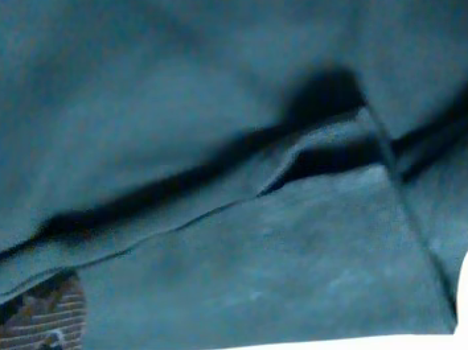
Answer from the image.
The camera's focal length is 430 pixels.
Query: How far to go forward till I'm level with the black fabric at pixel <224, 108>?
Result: I'd say 3.4 inches.
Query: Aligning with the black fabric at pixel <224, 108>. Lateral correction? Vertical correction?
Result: 0.9 inches to the left and 0.6 inches up, then it's aligned.
